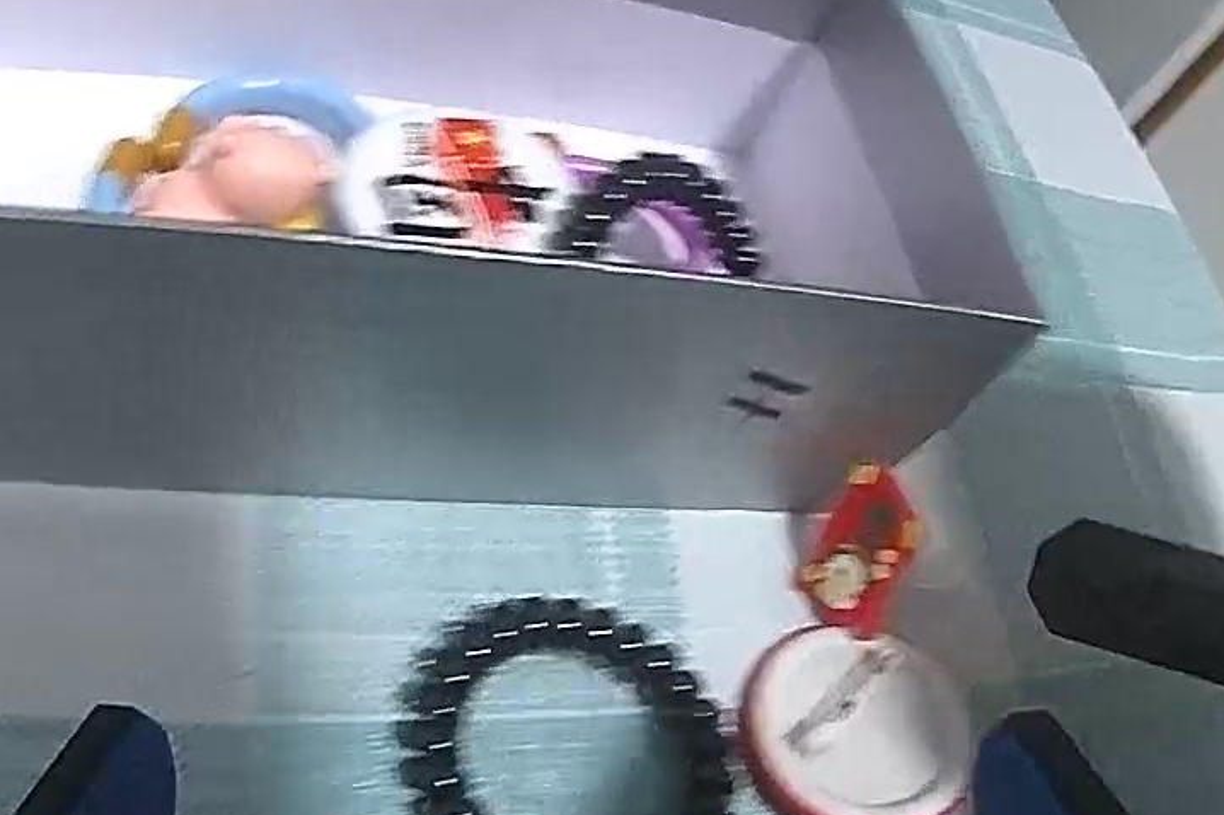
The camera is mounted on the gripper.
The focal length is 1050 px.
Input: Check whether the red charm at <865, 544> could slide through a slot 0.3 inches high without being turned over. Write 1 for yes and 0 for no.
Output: 0
